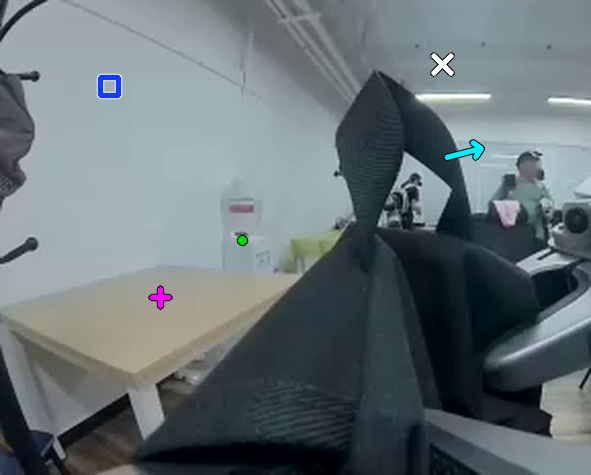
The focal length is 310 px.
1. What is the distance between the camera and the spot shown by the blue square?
1.62 m
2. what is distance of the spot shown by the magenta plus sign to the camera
1.27 m
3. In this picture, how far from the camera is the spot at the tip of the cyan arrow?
5.05 m
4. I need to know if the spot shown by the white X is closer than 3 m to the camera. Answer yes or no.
no
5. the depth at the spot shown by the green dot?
2.70 m
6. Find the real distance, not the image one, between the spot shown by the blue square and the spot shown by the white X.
5.59 m
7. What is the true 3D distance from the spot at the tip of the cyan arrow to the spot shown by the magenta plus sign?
5.88 m
